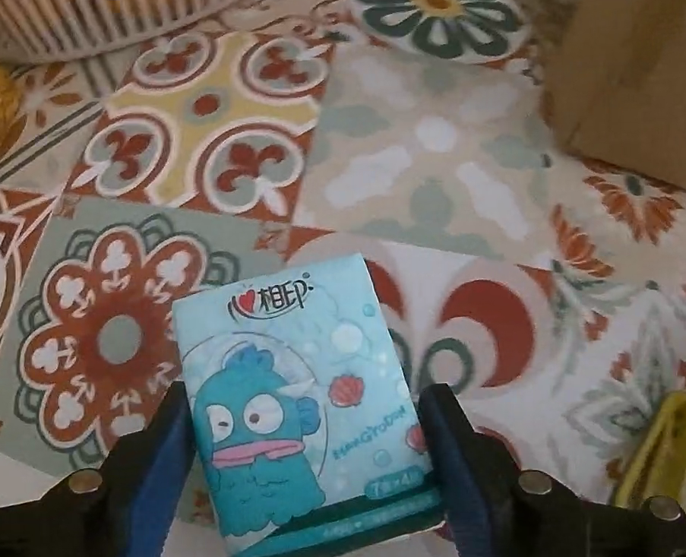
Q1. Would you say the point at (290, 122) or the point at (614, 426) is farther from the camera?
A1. the point at (290, 122)

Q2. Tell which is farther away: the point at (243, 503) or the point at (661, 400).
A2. the point at (661, 400)

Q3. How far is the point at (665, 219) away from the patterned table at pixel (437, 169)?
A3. 10.6 centimeters

